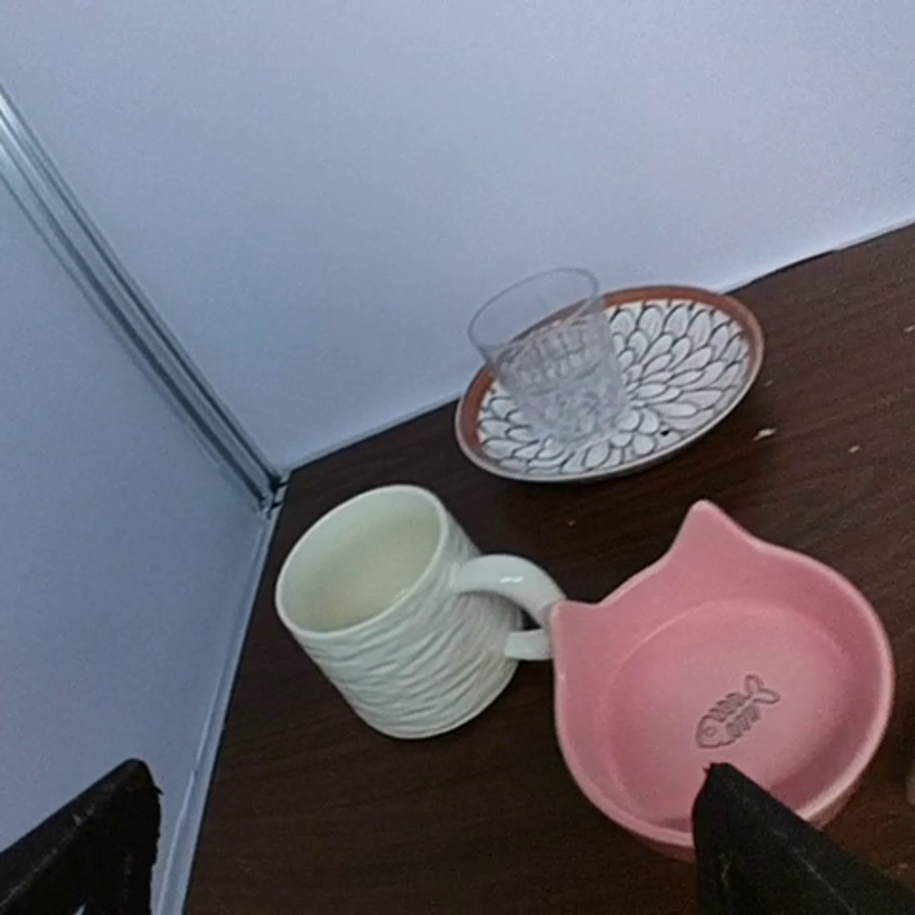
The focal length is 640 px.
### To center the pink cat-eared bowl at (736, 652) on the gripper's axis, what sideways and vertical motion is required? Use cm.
13.0 centimetres to the right, then 8.0 centimetres down

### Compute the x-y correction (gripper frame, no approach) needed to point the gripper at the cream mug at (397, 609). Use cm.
1.2 centimetres to the left, then 6.6 centimetres down

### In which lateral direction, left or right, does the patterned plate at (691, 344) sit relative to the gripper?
right

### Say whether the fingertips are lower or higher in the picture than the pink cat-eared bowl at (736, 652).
lower

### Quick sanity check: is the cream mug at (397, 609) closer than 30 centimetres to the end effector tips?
yes

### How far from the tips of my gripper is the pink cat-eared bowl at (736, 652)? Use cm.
19.9 centimetres

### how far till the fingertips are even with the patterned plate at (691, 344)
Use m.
0.349 metres

